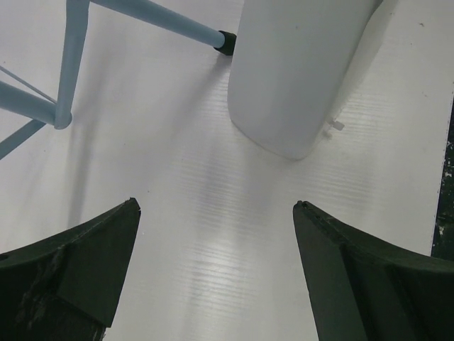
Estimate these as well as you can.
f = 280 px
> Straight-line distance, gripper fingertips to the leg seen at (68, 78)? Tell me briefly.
0.145 meters.
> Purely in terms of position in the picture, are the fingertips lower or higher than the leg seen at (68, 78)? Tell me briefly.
The fingertips are lower in the picture.
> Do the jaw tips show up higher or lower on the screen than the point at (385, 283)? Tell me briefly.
In the photo, the jaw tips appear higher than the point at (385, 283).
